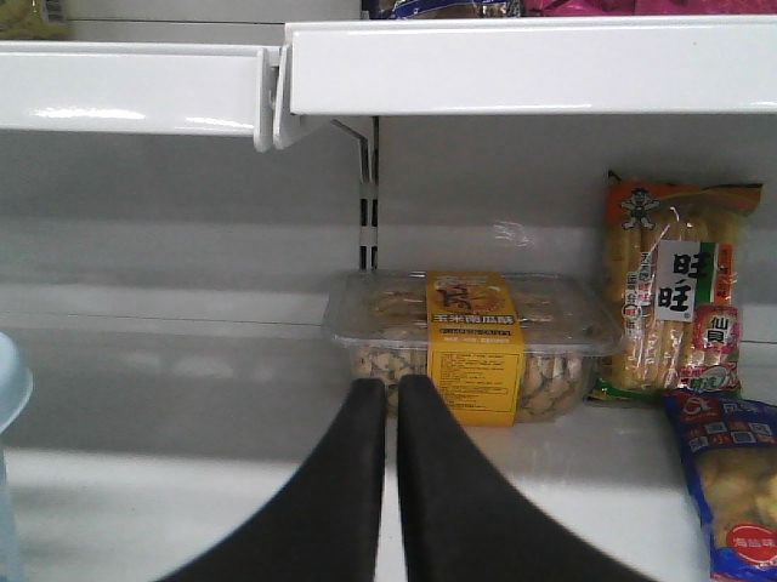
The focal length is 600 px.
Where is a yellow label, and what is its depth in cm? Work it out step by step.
Pixel: (474, 340)
Opposite edges: (429, 349), (525, 349)
Apparent size = 525 - 429 = 96 px
True size: about 7.2 cm
Depth = focal length * true size / apparent size = 600 * 7.2 / 96 = 45.0 cm
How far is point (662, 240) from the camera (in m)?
0.52
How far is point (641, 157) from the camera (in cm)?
54.9
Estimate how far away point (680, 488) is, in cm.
43.4
